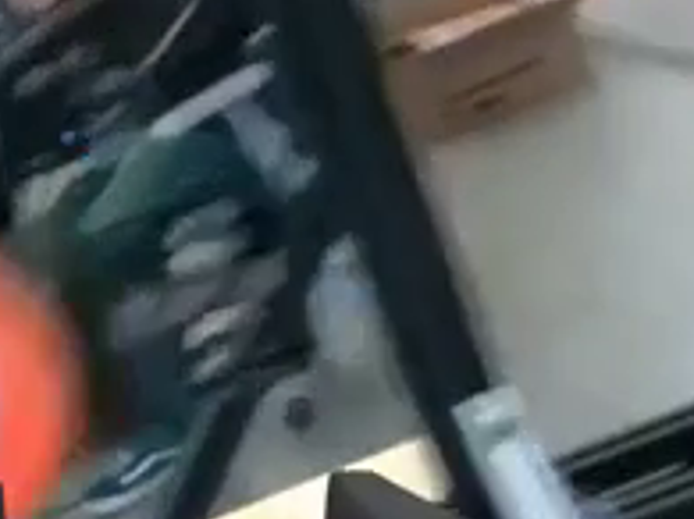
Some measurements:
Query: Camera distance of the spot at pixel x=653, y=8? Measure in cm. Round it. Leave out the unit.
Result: 433
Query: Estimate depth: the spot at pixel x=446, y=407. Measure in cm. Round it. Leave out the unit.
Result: 54
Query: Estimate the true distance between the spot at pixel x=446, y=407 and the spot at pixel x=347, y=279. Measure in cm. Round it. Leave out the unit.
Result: 7
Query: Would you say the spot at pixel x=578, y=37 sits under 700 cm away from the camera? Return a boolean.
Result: True
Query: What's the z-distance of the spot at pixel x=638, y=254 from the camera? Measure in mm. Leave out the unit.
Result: 2695
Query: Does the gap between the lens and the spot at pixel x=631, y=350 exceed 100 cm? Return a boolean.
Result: True
